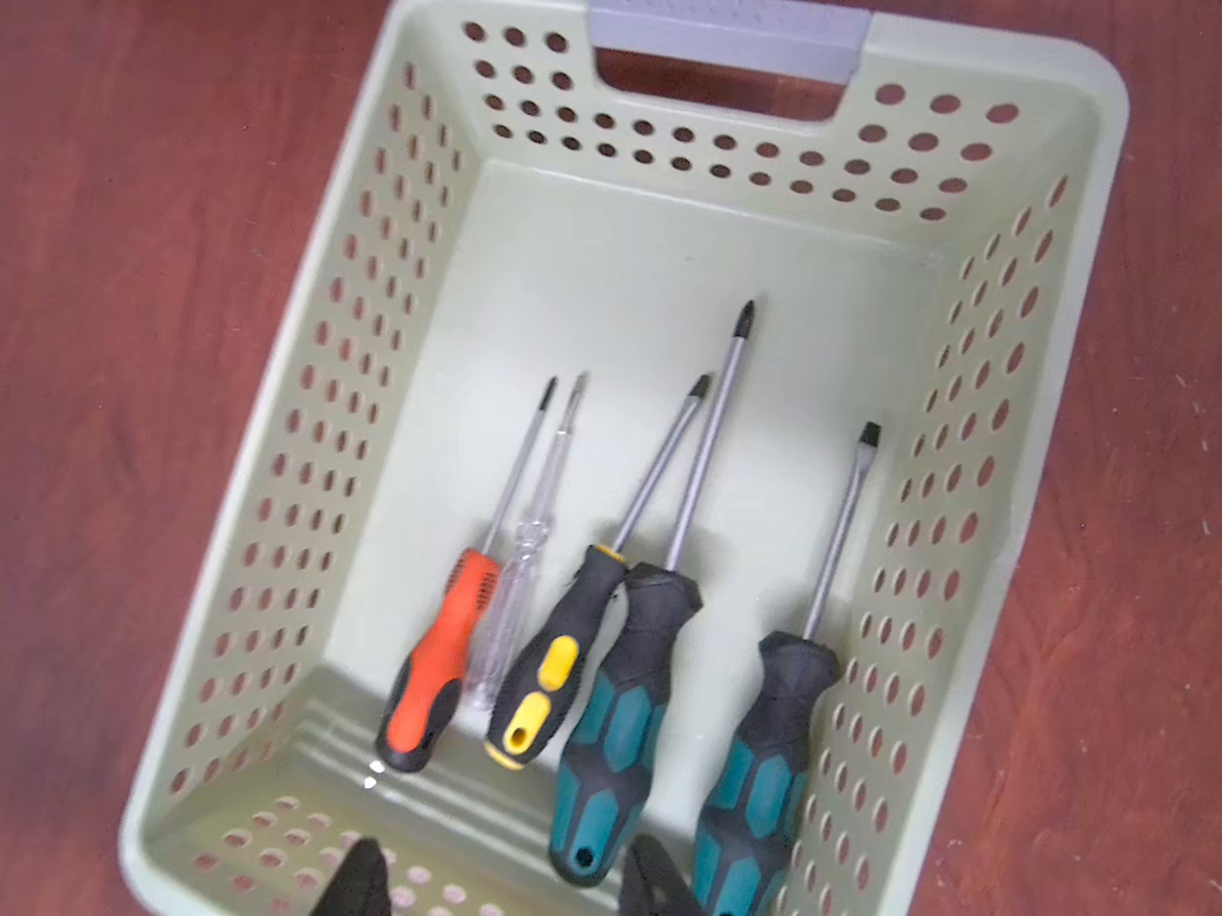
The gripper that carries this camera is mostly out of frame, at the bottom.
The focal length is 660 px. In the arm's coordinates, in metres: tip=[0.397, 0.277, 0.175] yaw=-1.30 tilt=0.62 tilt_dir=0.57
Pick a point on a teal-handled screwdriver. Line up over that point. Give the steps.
Teal-handled screwdriver: at (603, 784)
Spot straight below the gripper: (605, 714)
Gap right in the image ≈ -0.001 m
Gap up in the image ≈ -0.021 m
Image right, in the arm's axes = (cos(yaw), sin(yaw)) = (cos(-1.30), sin(-1.30)) = (0.267, -0.964)
Image up, in the arm's axes = (-sin(yaw), cos(yaw)) = (0.964, 0.267)
Move = gap right × image right + gap up × image up = -0.001 × (0.267, -0.964) + (-0.021) × (0.964, 0.267) = (-0.021, -0.005) m
New position = tip + move = (0.397, 0.277) + (-0.021, -0.005) = (0.376, 0.272) m
Distance to move = √((-0.021)² + (-0.005)²) = 0.022 m
Lined up already (within 0.02 m)? 0.022 ≥ 0.02, so no
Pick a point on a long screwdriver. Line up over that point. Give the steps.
Long screwdriver: at (427, 687)
Spot straight below the gripper: (605, 714)
Gap right in the image ≈ -0.067 m
Gap up in the image ≈ 0.007 m
Image right, in the arm's axes = (cos(yaw), sin(yaw)) = (cos(-1.30), sin(-1.30)) = (0.267, -0.964)
Image up, in the arm's axes = (-sin(yaw), cos(yaw)) = (0.964, 0.267)
Move = gap right × image right + gap up × image up = -0.067 × (0.267, -0.964) + 0.007 × (0.964, 0.267) = (-0.011, 0.066) m
New position = tip + move = (0.397, 0.277) + (-0.011, 0.066) = (0.386, 0.343) m
Distance to move = √((-0.011)² + 0.066²) = 0.067 m
Lined up already (within 0.02 m)? 0.067 ≥ 0.02, so no
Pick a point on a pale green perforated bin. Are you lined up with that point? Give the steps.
Pale green perforated bin: at (557, 227)
Spot straight below the gripper: (605, 714)
Gap right in the image ≈ -0.020 m
Gap up in the image ≈ 0.184 m
Image right, in the arm's axes = (cos(yaw), sin(yaw)) = (cos(-1.30), sin(-1.30)) = (0.267, -0.964)
Image up, in the arm's axes = (-sin(yaw), cos(yaw)) = (0.964, 0.267)
Move = gap right × image right + gap up × image up = -0.020 × (0.267, -0.964) + 0.184 × (0.964, 0.267) = (0.172, 0.068) m
New position = tip + move = (0.397, 0.277) + (0.172, 0.068) = (0.569, 0.345) m
Distance to move = √(0.172² + 0.068²) = 0.185 m
Lined up (within 0.02 m)? 0.185 ≥ 0.02, so no
